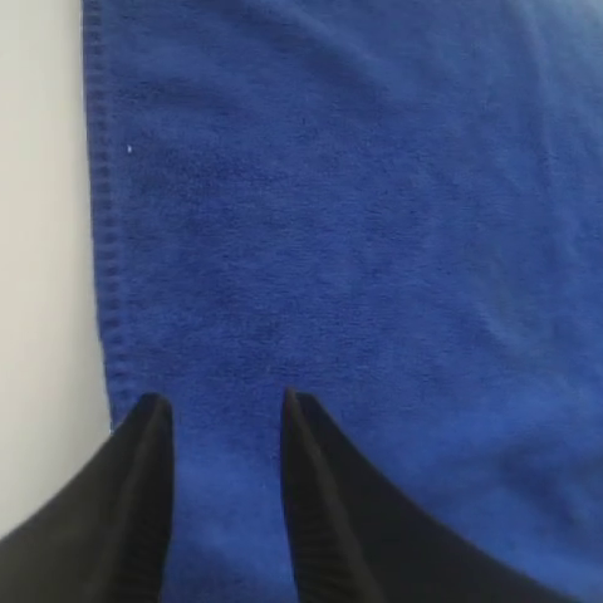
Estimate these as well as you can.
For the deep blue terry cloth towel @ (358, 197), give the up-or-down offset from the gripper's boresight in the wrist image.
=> up by 2.1 cm
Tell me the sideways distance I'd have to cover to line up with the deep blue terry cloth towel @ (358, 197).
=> right by 4.7 cm
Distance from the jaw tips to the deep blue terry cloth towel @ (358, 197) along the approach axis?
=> about 10.9 cm
